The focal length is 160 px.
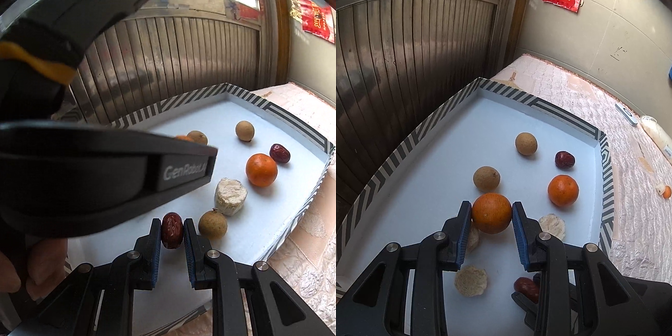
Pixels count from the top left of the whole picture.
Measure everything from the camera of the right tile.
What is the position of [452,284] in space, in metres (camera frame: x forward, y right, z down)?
(0.102, -0.041, 0.098)

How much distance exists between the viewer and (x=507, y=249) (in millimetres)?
130

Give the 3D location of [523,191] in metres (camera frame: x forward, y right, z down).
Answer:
(0.167, 0.021, 0.025)

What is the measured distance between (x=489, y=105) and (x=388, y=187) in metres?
0.188

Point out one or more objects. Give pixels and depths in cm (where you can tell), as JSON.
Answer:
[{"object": "slatted metal shutter", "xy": [376, 77], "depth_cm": 14.6}, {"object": "orange", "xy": [491, 217], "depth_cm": 10.6}, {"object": "white tray", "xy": [410, 145], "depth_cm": 13.8}, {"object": "white bag", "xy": [661, 139]}, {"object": "pink quilted cover", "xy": [635, 206]}, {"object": "red date", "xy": [564, 160], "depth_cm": 18.5}]

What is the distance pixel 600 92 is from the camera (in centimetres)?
45.1

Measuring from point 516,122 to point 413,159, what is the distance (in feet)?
0.487

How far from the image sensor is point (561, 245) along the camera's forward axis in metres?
0.071

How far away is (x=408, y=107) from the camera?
0.830 feet

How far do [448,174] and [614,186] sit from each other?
23.8cm

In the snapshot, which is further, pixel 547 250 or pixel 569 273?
pixel 569 273

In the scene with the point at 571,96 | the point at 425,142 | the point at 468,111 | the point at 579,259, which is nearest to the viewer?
the point at 579,259

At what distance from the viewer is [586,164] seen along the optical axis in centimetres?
21.3

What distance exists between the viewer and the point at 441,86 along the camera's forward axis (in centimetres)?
33.5

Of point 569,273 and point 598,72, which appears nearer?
point 569,273

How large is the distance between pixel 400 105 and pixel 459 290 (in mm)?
292

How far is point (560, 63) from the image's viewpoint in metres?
0.612

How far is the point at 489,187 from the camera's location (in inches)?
5.63
